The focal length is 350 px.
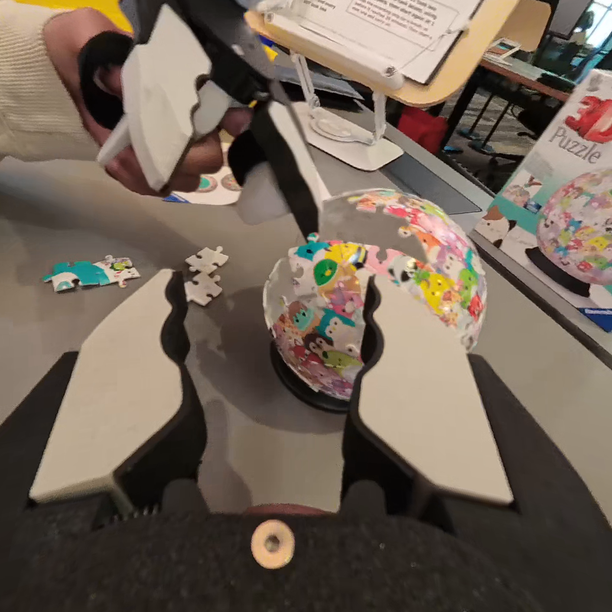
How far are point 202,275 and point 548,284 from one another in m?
0.405

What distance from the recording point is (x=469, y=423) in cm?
7.4

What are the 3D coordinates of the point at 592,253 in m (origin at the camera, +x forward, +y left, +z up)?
(0.403, -0.304, 0.057)

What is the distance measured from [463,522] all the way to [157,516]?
4.8cm

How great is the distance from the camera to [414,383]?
3.25 inches

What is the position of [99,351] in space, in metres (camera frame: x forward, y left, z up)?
(0.083, 0.052, -0.011)

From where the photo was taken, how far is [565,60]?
8.600 ft

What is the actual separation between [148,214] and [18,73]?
0.138 m

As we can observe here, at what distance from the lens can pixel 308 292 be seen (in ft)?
0.561

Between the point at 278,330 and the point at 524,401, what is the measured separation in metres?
0.230

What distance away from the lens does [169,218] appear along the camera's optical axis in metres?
0.330

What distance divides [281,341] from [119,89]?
0.149m

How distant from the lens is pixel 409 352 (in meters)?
0.091

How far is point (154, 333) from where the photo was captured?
3.55 inches

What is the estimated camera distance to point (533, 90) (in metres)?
2.166

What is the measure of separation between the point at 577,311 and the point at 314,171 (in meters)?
0.379

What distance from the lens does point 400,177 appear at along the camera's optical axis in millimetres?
559

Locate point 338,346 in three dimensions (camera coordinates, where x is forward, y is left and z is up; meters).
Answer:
(0.170, -0.015, -0.019)
